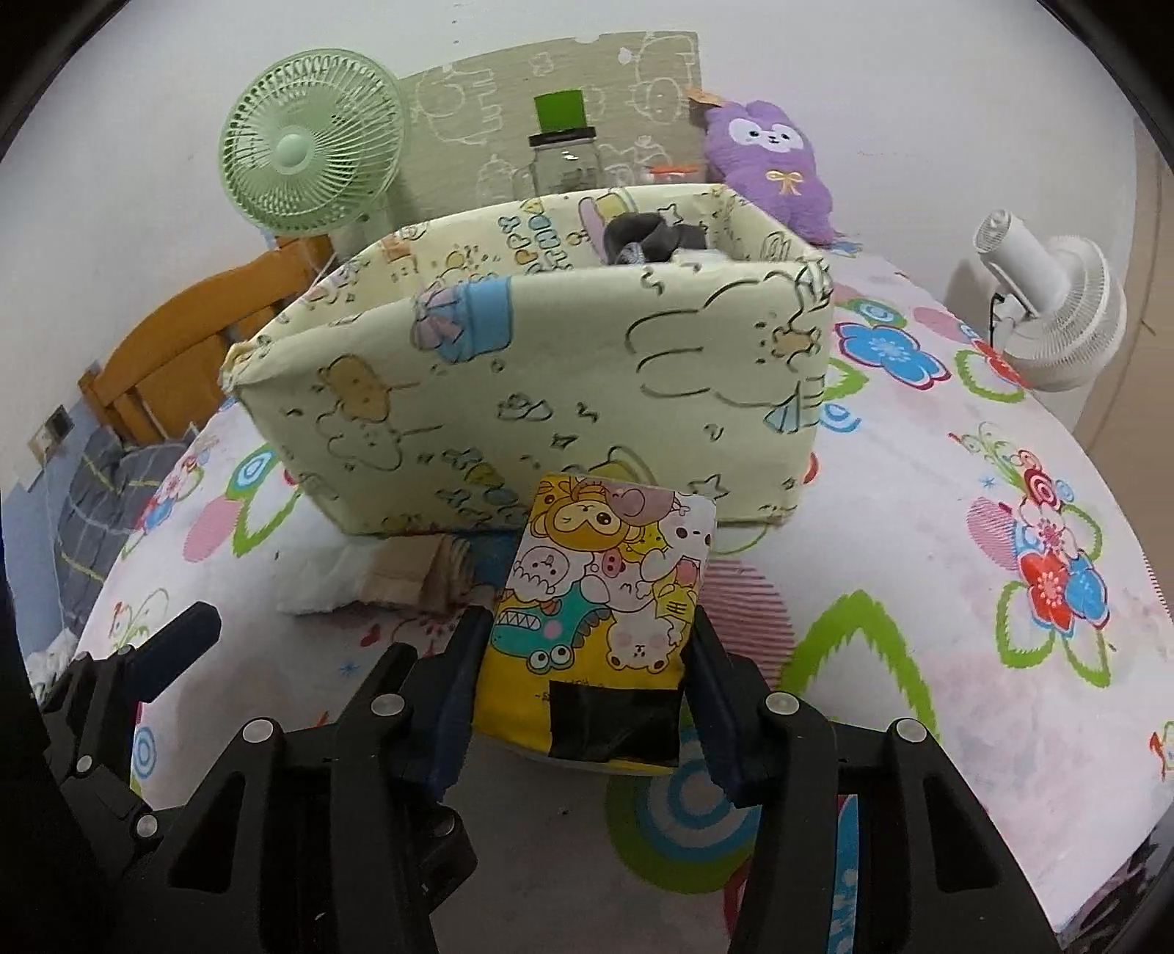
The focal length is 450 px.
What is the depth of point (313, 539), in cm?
19.2
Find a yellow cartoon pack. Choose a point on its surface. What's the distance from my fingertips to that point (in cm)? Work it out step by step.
Where the fingertips would meet: pixel (587, 627), depth ~ 12.9 cm
Yellow cartoon pack: pixel (599, 610), depth ~ 10.3 cm
Ahead = object depth - fingertip depth = 10.3 - 12.9 = -2.6 cm
Right of the fingertips ~ 0.2 cm
Down from the fingertips ~ -1.2 cm
Distance = sqrt(ahead**2 + right**2 + down**2) = sqrt((-2.6)**2 + 0.2**2 + (-1.2)**2) = 2.9 cm
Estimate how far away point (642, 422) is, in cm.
12.6
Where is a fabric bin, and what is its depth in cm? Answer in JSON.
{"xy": [544, 382], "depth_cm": 11.8}
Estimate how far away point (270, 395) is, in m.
0.118
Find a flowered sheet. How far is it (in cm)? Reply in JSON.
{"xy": [918, 588], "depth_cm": 12.8}
